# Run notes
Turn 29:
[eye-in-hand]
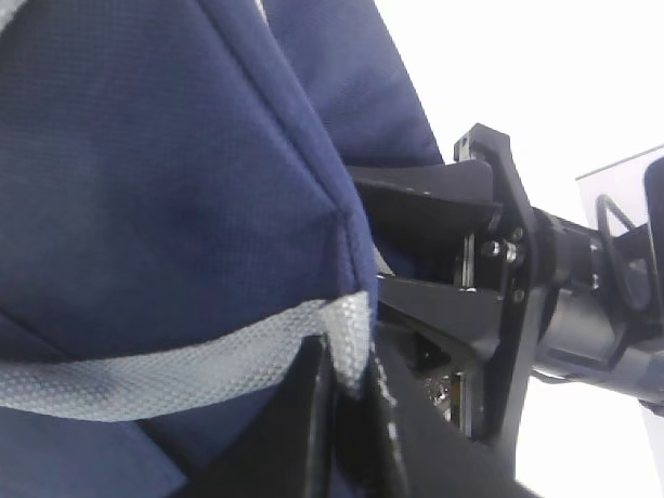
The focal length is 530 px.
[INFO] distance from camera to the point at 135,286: 0.125m.
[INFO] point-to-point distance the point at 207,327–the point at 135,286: 0.019m.
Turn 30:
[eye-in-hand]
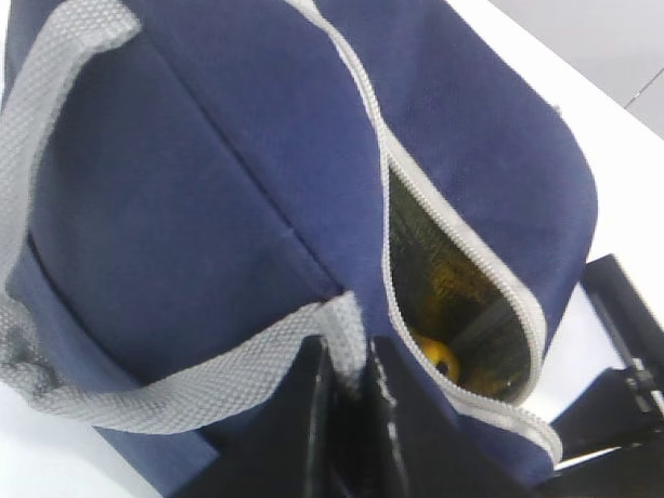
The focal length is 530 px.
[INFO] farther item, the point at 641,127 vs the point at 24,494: The point at 641,127.
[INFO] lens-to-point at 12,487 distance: 0.240m.
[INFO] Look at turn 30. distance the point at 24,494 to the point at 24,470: 0.010m.
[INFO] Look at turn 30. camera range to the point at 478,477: 0.071m.
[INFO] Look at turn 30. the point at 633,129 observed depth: 0.719m.
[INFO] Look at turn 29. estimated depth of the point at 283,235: 0.116m.
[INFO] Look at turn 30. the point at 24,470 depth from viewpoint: 0.246m.
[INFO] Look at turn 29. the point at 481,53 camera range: 0.731m.
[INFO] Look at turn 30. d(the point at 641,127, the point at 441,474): 0.802m.
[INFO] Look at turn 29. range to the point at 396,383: 0.102m.
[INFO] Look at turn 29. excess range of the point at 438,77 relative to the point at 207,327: 0.510m.
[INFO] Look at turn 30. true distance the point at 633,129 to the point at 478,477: 0.779m.
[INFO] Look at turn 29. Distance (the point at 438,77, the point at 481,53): 0.137m.
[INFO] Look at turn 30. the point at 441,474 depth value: 0.071m.
